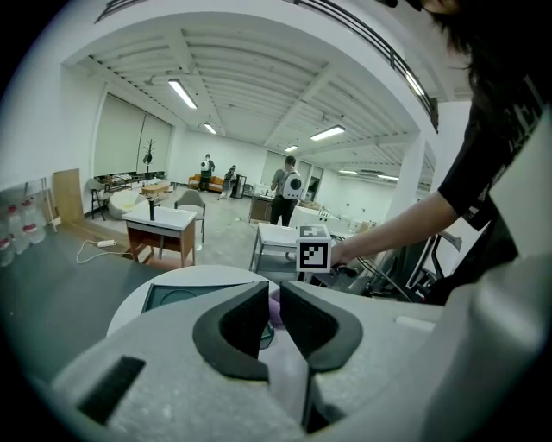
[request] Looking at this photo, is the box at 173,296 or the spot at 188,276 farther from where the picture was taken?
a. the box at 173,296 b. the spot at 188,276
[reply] b. the spot at 188,276
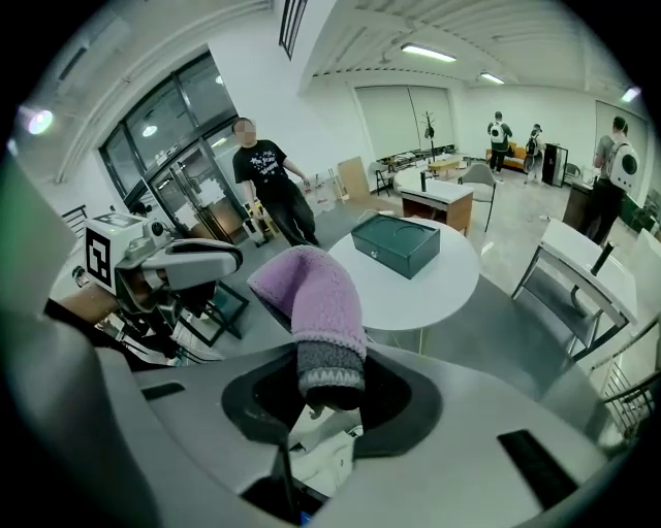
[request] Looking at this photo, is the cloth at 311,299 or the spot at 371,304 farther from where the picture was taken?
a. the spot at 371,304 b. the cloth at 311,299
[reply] a. the spot at 371,304
